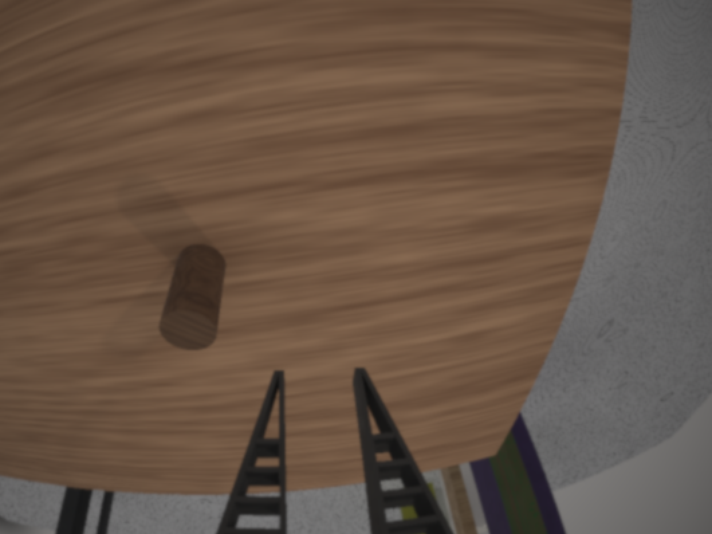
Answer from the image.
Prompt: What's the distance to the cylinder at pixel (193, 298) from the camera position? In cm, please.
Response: ~18.3 cm.

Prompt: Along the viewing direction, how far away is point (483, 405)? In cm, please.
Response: ~38.5 cm.

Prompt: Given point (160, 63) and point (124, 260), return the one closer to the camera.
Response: Point (160, 63).

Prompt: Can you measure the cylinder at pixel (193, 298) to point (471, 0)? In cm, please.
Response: ~19.4 cm.

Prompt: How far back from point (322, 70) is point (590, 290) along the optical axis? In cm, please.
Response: ~150.0 cm.

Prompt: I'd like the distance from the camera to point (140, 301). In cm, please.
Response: ~23.4 cm.

